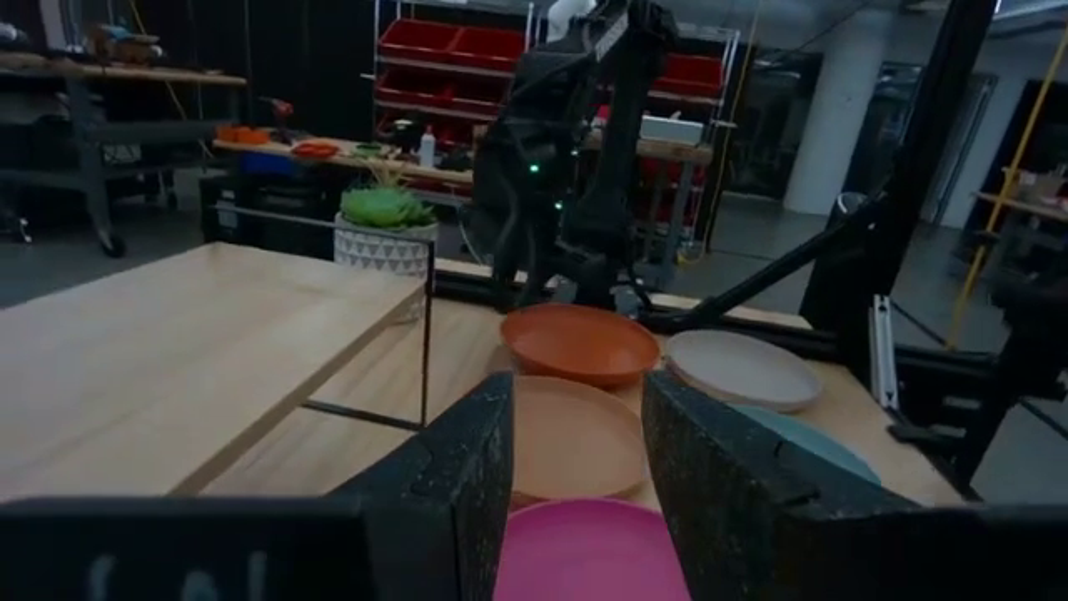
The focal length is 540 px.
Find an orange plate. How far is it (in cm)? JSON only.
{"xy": [576, 343], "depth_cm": 69.5}
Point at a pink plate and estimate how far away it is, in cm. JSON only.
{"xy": [588, 550], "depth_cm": 37.6}
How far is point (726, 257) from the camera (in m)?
3.88
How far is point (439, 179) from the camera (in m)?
3.15
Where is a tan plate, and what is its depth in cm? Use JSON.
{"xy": [728, 364], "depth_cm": 68.0}
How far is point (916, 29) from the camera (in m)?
4.34
